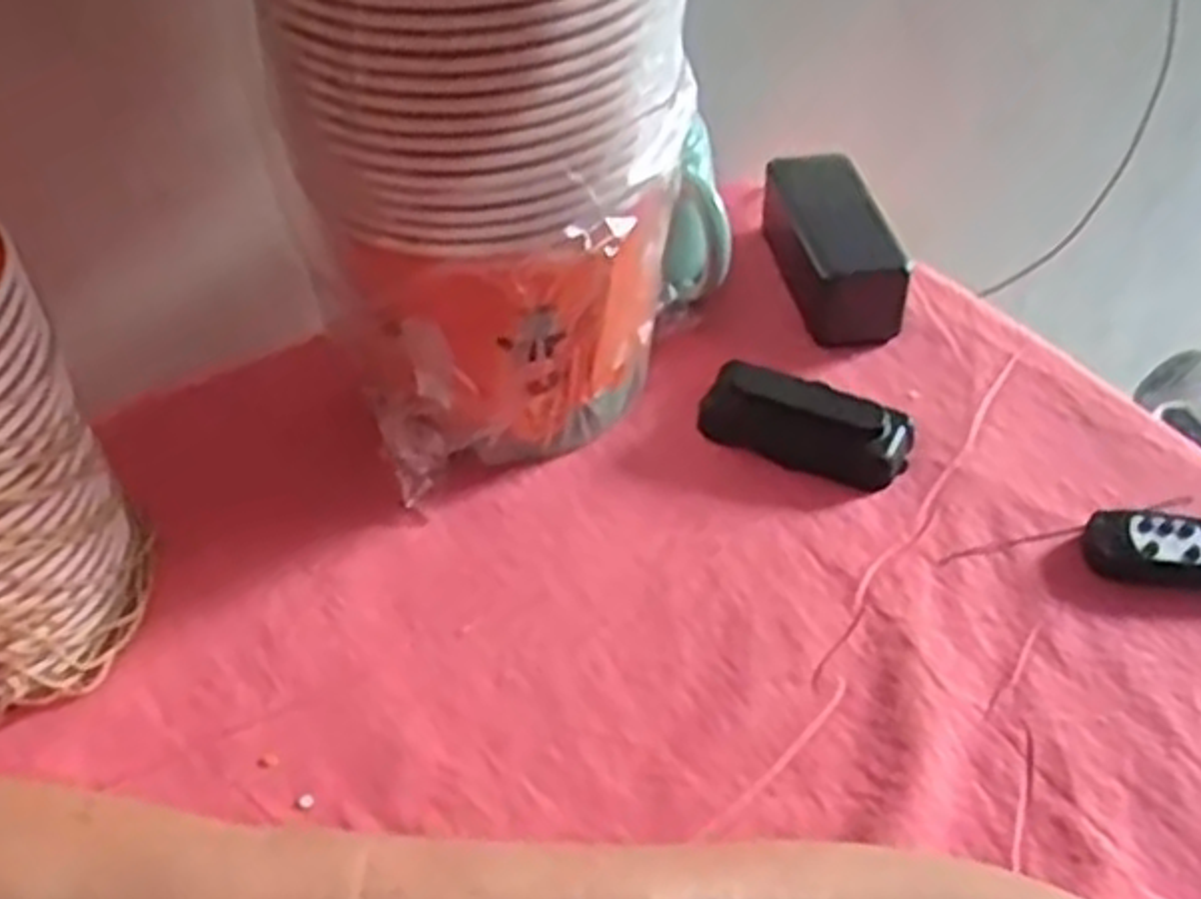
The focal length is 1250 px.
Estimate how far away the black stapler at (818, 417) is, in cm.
64.1
